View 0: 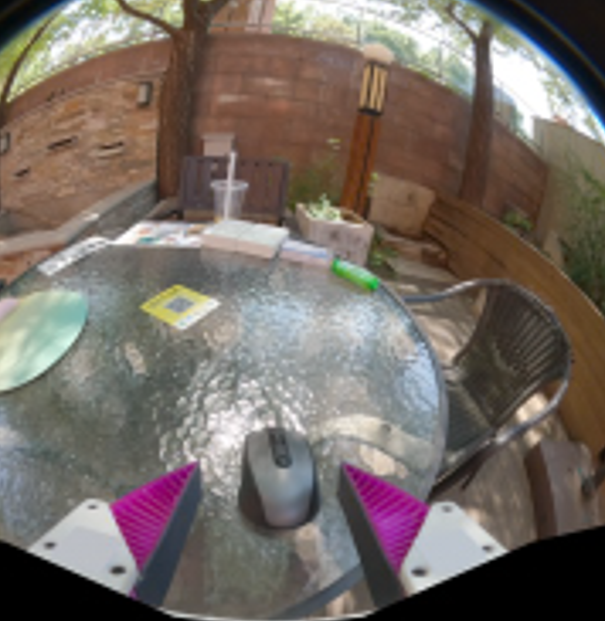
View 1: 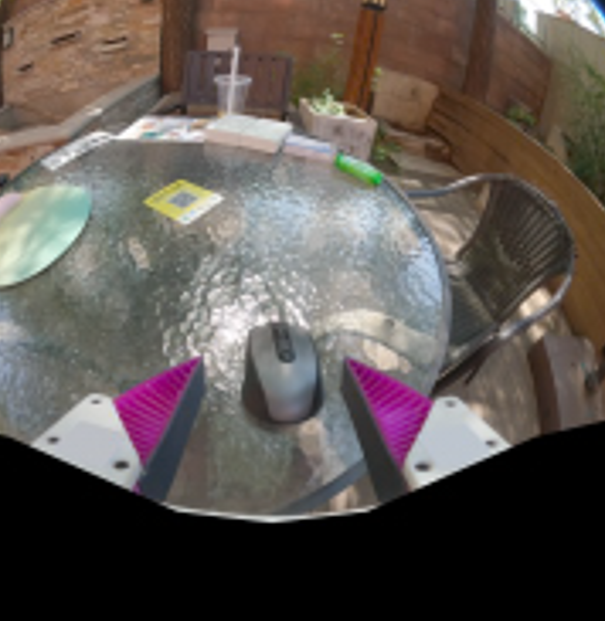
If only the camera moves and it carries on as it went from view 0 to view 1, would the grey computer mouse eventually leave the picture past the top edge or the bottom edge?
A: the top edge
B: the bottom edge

A: the top edge

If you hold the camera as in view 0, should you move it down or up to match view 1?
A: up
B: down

B: down

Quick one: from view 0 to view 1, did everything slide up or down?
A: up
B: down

A: up

